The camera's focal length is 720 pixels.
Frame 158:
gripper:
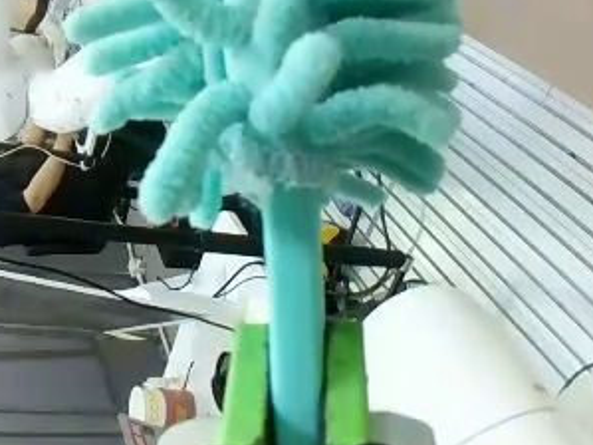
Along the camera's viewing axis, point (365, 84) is 5 inches out.
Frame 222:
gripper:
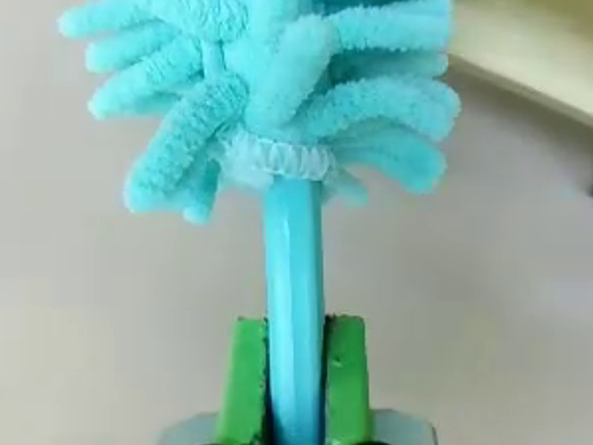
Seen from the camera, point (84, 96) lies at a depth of 15 inches.
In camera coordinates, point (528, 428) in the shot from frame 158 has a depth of 14 inches.
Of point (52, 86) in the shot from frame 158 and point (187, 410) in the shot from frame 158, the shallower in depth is point (52, 86) in the shot from frame 158.
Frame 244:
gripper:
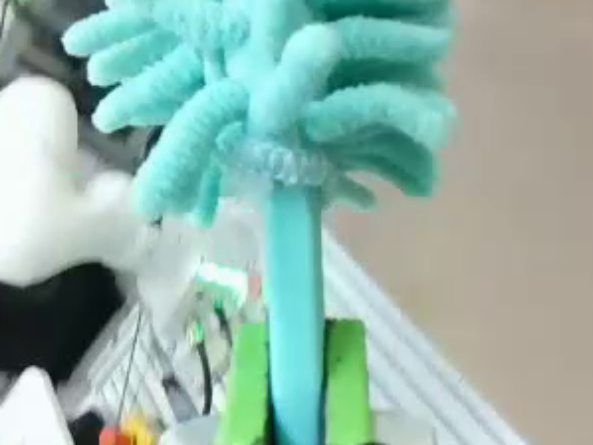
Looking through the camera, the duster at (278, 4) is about 4 inches away.
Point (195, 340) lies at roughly 38 inches from the camera.
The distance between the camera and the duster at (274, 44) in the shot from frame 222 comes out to 4 inches.
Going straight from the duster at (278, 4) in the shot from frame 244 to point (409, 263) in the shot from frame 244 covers 23 inches.
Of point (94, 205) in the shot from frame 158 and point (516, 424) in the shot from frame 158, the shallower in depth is point (516, 424) in the shot from frame 158.
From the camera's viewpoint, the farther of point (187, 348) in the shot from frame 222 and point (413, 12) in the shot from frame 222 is point (187, 348) in the shot from frame 222.
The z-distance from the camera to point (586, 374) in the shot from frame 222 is 13 inches.
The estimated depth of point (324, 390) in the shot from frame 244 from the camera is 5 inches.
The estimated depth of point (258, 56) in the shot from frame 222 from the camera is 4 inches.
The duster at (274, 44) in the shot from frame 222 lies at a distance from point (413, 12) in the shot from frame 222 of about 1 inch.
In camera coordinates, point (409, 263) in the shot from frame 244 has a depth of 27 inches.
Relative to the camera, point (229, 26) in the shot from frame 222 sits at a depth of 4 inches.
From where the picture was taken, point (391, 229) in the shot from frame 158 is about 43 inches away.
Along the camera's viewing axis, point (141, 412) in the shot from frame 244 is 42 inches out.
